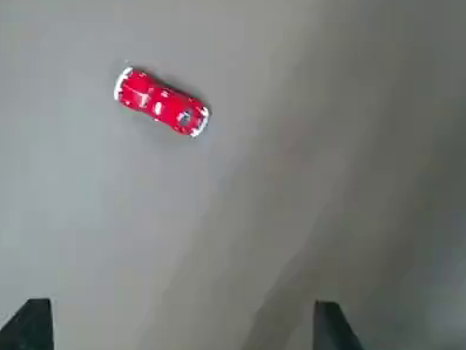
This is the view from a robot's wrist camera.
As far as I can tell, the red car at (139, 89) is 54.9 centimetres from the camera.
You point straight at the red car at (139, 89) after moving 8.4 centimetres left and 8.5 centimetres up.
